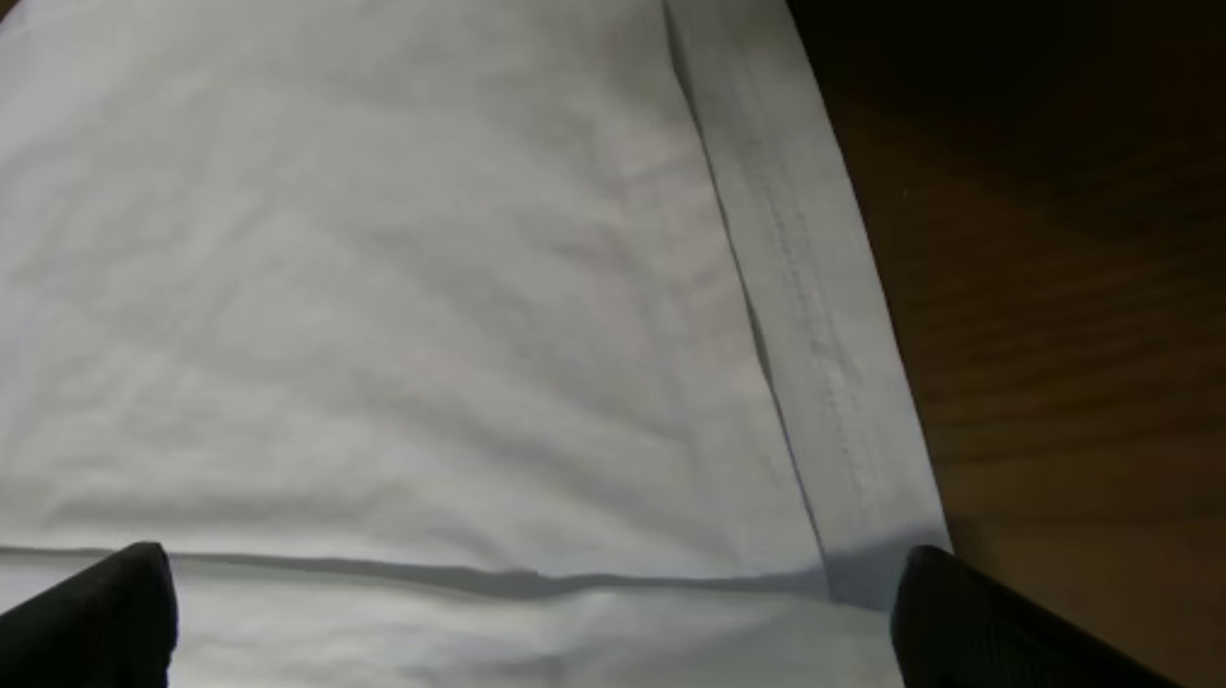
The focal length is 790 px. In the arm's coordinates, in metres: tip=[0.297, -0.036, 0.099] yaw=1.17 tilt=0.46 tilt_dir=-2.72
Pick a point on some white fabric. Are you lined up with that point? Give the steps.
White fabric: pixel (250, 274)
Where the gripper would land: (682, 409)
Error right in the image ≈ -0.133 m
Error up in the image ≈ 0.030 m
Image right, in the arm's axes = (cos(yaw), sin(yaw)) = (cos(1.17), sin(1.17)) = (0.390, 0.921)
Image up, in the arm's axes = (-sin(yaw), cos(yaw)) = (-0.921, 0.390)
Move = error right × image right + error up × image up = -0.133 × (0.390, 0.921) + 0.030 × (-0.921, 0.390) = (-0.080, -0.111) m
New position = tip + move = (0.297, -0.036) + (-0.080, -0.111) = (0.217, -0.147) m
Length of the move = √((-0.080)² + (-0.111)²) = 0.137 m
Lined up (within 0.02 m)? 0.137 ≥ 0.02, so no
